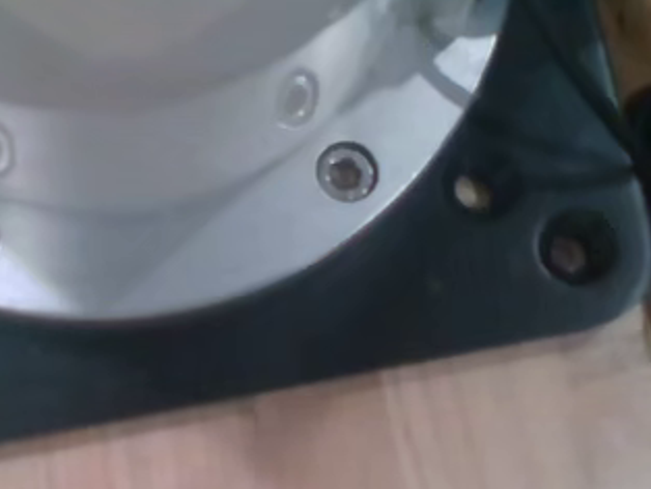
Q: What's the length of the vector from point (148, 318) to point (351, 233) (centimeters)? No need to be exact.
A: 3cm
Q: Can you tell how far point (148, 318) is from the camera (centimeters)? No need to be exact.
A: 17cm
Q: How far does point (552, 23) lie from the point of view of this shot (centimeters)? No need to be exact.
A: 19cm
